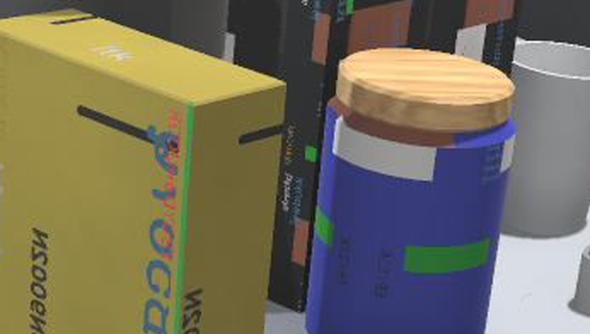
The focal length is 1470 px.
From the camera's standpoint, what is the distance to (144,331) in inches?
17.26

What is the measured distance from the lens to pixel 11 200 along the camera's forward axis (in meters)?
0.47

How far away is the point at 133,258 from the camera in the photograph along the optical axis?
435 millimetres

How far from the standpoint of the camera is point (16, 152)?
0.46 m

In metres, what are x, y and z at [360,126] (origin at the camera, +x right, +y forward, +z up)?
(0.027, 0.614, 0.017)

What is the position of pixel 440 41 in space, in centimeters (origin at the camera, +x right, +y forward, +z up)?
(7.2, 72.8, 6.2)

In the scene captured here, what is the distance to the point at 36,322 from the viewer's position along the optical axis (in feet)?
1.55

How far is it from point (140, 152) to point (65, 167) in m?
0.03

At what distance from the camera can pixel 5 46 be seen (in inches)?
17.81

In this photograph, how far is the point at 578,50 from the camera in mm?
845

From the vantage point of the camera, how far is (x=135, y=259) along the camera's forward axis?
0.43 m
